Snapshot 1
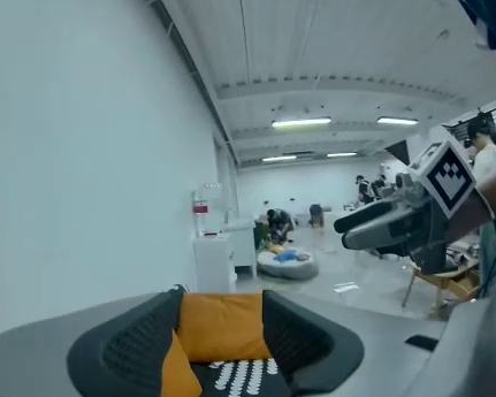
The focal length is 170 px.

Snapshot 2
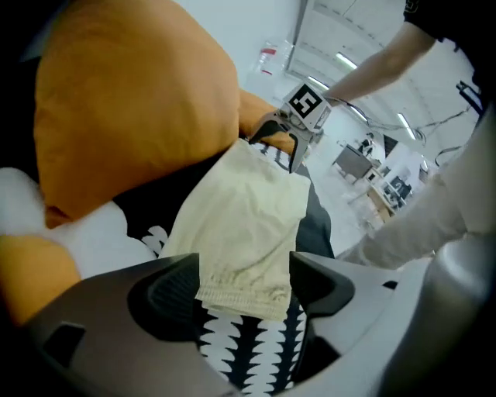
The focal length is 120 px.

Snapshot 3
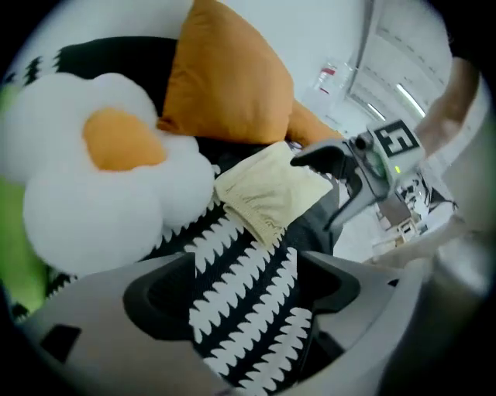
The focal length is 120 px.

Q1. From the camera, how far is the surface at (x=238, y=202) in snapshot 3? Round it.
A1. Around 0.2 metres

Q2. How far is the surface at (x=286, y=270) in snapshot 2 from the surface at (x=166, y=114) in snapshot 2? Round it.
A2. Around 0.3 metres

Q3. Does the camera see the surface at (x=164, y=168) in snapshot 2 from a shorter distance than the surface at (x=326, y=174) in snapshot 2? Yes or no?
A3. Yes

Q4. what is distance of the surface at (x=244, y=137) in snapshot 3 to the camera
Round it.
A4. Around 0.3 metres

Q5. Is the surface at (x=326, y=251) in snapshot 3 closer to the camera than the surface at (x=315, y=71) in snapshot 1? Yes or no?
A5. Yes

